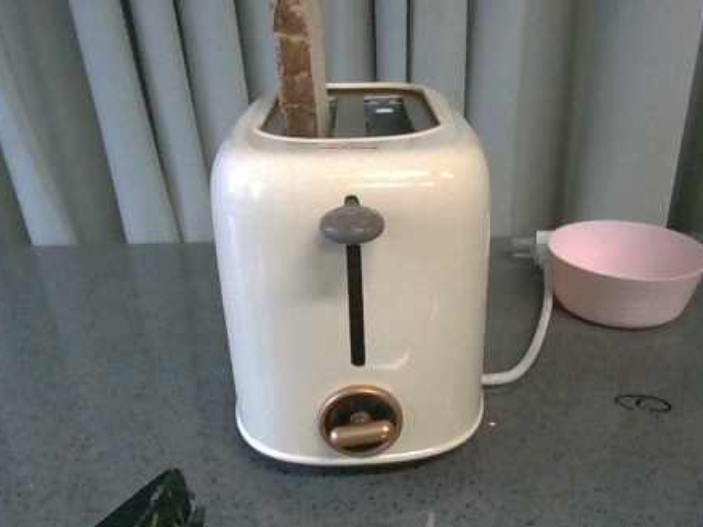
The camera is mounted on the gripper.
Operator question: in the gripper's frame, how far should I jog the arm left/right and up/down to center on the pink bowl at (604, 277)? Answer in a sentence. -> The alignment correction needed for the pink bowl at (604, 277) in the tool frame is 14 cm to the right and 11 cm down.
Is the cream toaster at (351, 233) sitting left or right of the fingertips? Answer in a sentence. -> Relative to the end effector, the cream toaster at (351, 233) falls on the left.
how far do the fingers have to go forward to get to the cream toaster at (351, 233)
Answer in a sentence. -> The remaining forward travel before the fingers are even with the cream toaster at (351, 233) is 14 cm.
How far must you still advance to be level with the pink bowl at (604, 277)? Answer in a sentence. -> Projected onto the approach axis, the distance from the fingertips to the pink bowl at (604, 277) comes to 32 cm.
